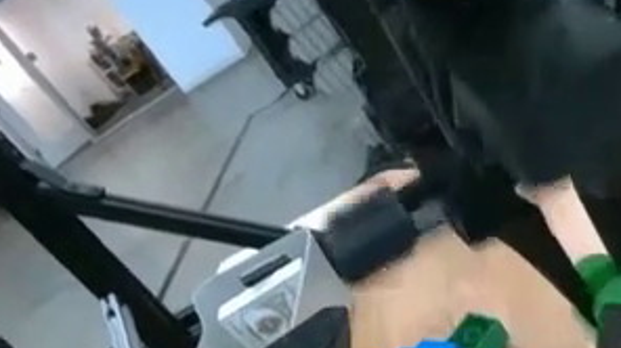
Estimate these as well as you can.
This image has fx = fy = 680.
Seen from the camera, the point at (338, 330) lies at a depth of 9.3 centimetres.
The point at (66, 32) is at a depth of 556.3 centimetres.
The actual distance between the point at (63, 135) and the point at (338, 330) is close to 594.6 centimetres.
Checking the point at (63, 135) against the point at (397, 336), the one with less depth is the point at (397, 336).
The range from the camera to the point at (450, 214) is 27.0 centimetres.
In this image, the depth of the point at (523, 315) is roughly 47.2 centimetres.
